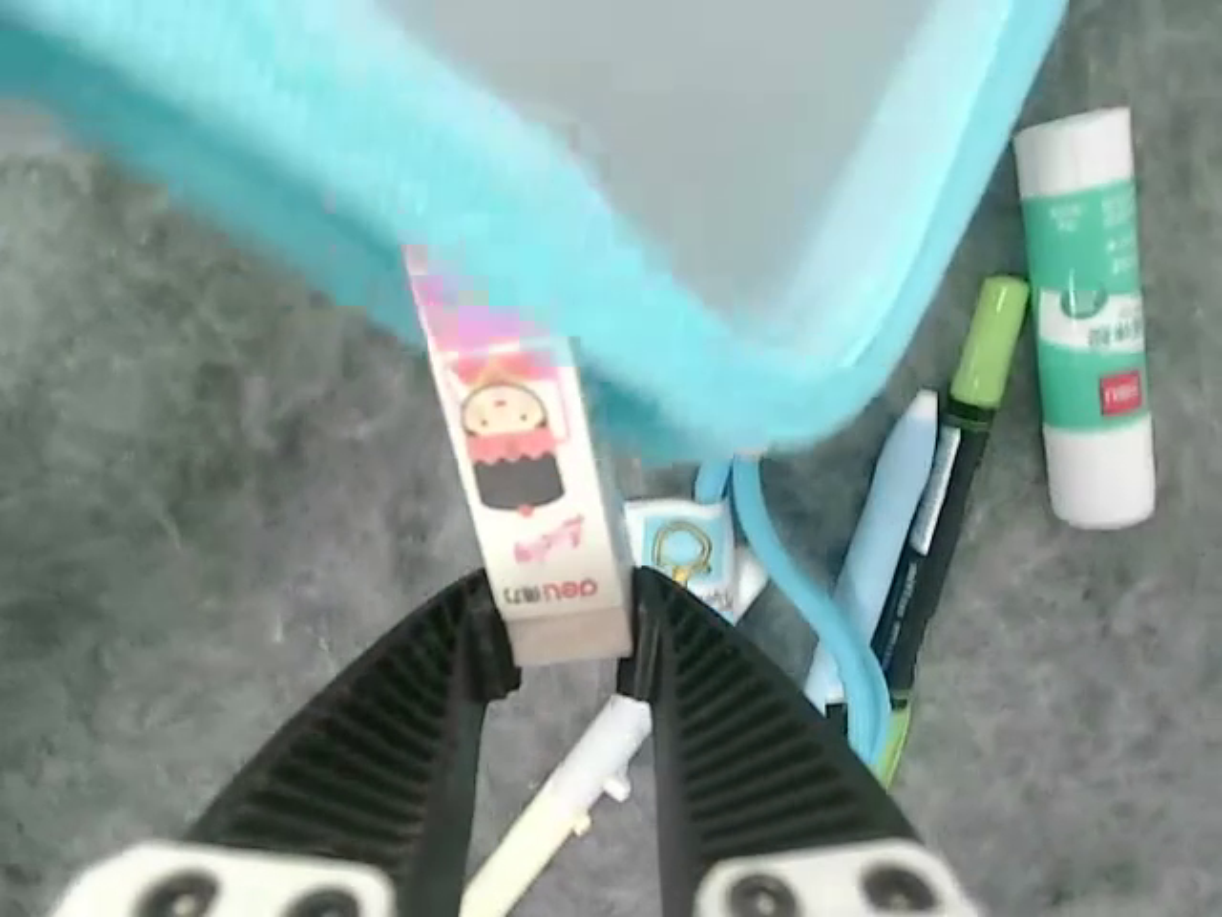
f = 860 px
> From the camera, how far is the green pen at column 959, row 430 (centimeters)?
The range from the camera to the green pen at column 959, row 430 is 18.4 cm.
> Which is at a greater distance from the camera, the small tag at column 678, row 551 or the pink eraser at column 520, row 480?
Depth comparison of the small tag at column 678, row 551 and the pink eraser at column 520, row 480: the farther is the small tag.
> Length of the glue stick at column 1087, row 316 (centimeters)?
The span of the glue stick at column 1087, row 316 along its longest direction is 8.3 cm.
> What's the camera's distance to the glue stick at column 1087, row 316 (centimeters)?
The glue stick at column 1087, row 316 lies at roughly 16.8 cm from the camera.
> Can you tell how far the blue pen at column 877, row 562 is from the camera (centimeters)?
The distance from the camera to the blue pen at column 877, row 562 is 19.3 cm.
